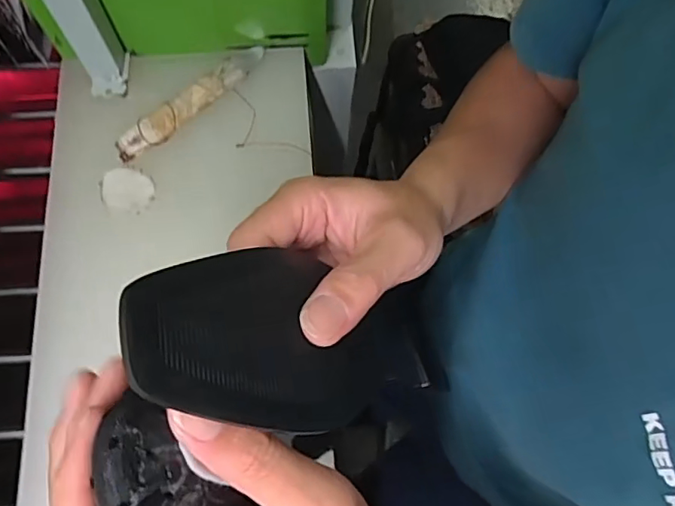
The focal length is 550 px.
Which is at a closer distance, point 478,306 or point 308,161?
point 478,306

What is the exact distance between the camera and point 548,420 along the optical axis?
33.8 centimetres

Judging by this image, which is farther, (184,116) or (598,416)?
(184,116)

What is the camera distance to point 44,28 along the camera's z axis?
49.3 cm

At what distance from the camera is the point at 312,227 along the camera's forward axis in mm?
272

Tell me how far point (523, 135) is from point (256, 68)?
27.3 centimetres

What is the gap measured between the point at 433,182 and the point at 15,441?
426mm

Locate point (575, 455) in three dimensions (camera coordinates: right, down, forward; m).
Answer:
(0.135, 0.116, 0.318)

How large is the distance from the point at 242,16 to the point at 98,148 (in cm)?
18.5

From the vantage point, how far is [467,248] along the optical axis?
0.427 meters

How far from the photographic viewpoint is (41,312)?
0.505 metres

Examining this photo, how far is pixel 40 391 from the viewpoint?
1.614 feet

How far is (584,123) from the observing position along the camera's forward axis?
315mm

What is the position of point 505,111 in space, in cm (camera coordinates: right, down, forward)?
(11.9, -10.1, 39.4)

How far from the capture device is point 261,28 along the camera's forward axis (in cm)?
52.0

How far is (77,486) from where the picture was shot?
0.175 meters

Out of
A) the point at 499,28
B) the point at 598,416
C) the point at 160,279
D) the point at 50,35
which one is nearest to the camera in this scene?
the point at 160,279

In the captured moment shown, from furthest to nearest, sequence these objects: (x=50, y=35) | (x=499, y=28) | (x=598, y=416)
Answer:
(x=499, y=28), (x=50, y=35), (x=598, y=416)

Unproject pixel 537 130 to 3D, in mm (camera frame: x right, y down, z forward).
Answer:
(144, -88, 401)

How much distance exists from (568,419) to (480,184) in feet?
0.512

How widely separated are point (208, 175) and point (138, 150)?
6.6 cm

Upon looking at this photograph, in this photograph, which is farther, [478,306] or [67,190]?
[67,190]

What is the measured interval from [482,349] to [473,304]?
0.108ft
